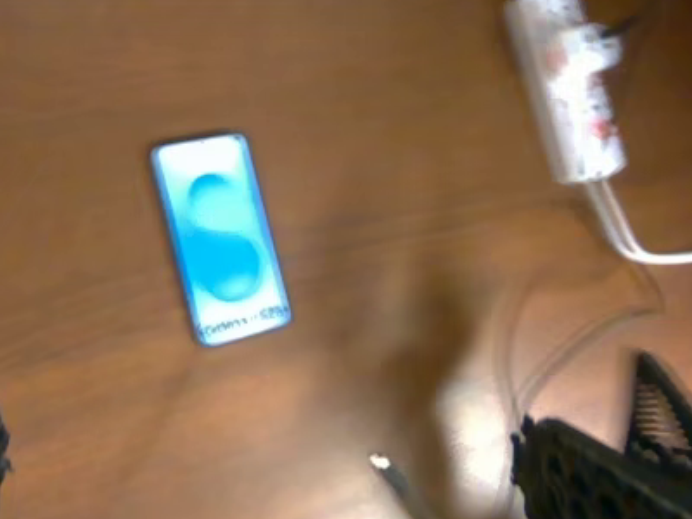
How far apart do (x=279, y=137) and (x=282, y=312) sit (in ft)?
0.506

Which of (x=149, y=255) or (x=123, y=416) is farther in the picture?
(x=149, y=255)

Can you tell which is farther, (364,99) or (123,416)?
(364,99)

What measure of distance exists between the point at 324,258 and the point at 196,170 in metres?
0.134

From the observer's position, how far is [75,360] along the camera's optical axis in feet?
1.247

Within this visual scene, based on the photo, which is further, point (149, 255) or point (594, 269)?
point (594, 269)

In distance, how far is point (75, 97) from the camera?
40.9cm

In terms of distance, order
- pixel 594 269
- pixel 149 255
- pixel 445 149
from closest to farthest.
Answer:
1. pixel 149 255
2. pixel 445 149
3. pixel 594 269

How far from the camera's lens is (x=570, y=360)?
610mm

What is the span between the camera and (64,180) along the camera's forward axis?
396mm

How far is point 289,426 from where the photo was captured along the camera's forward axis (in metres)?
0.451

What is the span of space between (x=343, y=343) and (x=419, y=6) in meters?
0.364

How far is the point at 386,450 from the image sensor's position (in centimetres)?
48.9

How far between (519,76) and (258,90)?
318 millimetres

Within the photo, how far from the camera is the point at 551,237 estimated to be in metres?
0.628

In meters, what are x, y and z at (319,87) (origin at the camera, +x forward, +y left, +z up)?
(0.519, 0.026, 0.160)

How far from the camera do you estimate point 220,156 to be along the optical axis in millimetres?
449

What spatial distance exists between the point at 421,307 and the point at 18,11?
419 mm

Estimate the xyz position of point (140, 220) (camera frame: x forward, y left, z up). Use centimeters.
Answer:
(41.9, 15.9, 3.0)

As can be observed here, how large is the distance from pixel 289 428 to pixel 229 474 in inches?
2.34

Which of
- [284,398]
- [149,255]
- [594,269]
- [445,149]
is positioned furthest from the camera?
[594,269]

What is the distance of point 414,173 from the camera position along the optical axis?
55.5 cm

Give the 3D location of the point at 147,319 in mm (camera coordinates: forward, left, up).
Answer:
(410, 149, -45)
